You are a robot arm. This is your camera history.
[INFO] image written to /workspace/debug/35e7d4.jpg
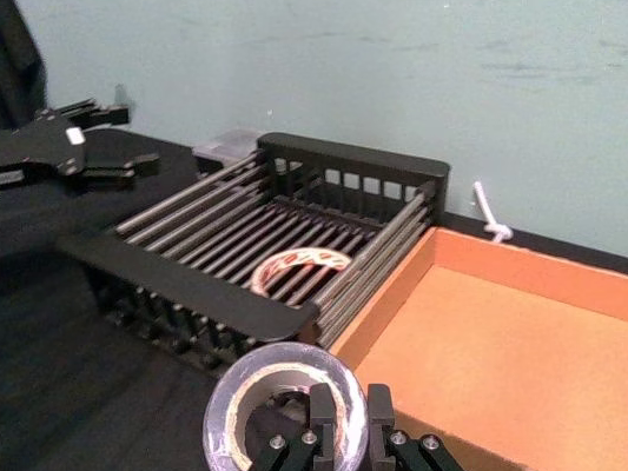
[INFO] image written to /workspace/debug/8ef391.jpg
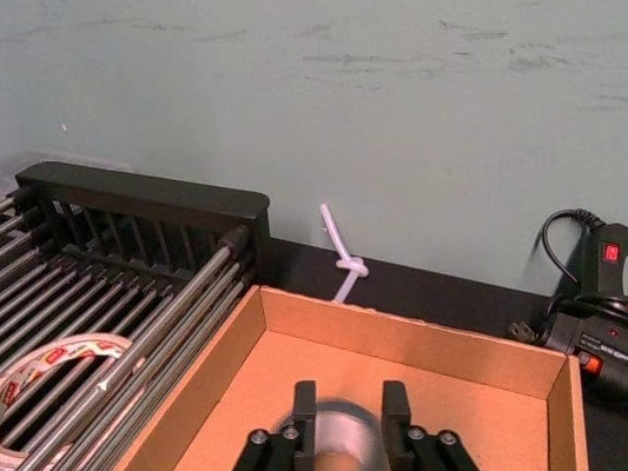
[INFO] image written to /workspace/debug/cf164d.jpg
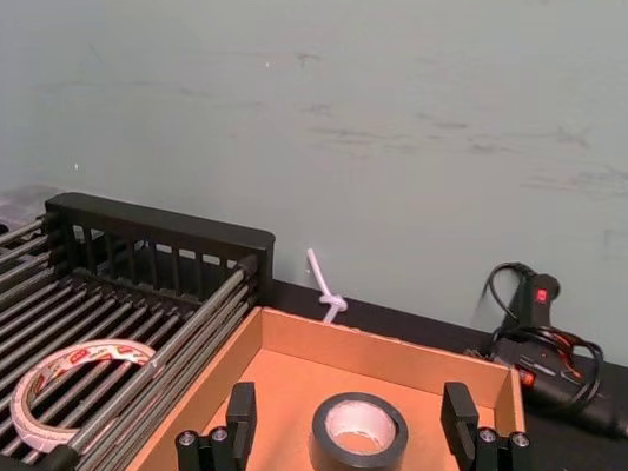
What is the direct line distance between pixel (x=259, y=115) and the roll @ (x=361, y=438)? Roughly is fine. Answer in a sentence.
The vector from pixel (x=259, y=115) to the roll @ (x=361, y=438) has a length of 0.29 meters.
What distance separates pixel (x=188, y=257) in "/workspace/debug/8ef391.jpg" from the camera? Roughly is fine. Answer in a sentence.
The camera is separated from pixel (x=188, y=257) in "/workspace/debug/8ef391.jpg" by 0.34 meters.
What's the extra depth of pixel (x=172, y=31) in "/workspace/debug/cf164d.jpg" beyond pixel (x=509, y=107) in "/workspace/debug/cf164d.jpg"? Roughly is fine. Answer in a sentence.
The range offset of pixel (x=172, y=31) in "/workspace/debug/cf164d.jpg" beyond pixel (x=509, y=107) in "/workspace/debug/cf164d.jpg" is 0.08 meters.
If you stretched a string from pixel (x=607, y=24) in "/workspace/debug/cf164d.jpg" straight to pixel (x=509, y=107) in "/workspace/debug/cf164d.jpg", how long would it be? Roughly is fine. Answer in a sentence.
Measured in 3D, the distance from pixel (x=607, y=24) in "/workspace/debug/cf164d.jpg" to pixel (x=509, y=107) in "/workspace/debug/cf164d.jpg" is 0.08 meters.
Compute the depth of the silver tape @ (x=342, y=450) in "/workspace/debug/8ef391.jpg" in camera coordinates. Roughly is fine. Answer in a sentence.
The silver tape @ (x=342, y=450) in "/workspace/debug/8ef391.jpg" has a depth from the camera of 0.24 meters.
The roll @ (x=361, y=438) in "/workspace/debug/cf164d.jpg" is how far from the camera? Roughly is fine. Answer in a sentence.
The camera is separated from the roll @ (x=361, y=438) in "/workspace/debug/cf164d.jpg" by 0.30 meters.
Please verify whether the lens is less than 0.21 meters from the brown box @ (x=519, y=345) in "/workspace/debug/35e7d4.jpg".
No
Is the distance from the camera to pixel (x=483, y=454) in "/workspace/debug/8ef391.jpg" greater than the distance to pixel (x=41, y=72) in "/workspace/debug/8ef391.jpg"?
No
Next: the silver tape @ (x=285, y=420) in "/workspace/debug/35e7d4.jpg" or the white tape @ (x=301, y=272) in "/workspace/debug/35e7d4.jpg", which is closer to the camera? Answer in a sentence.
The silver tape @ (x=285, y=420) in "/workspace/debug/35e7d4.jpg" and the white tape @ (x=301, y=272) in "/workspace/debug/35e7d4.jpg" differ in depth, and the closer of them is the silver tape.
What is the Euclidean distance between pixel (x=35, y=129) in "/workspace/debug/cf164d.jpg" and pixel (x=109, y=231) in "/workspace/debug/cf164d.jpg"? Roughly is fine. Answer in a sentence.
The 3D distance between pixel (x=35, y=129) in "/workspace/debug/cf164d.jpg" and pixel (x=109, y=231) in "/workspace/debug/cf164d.jpg" comes to 0.23 meters.
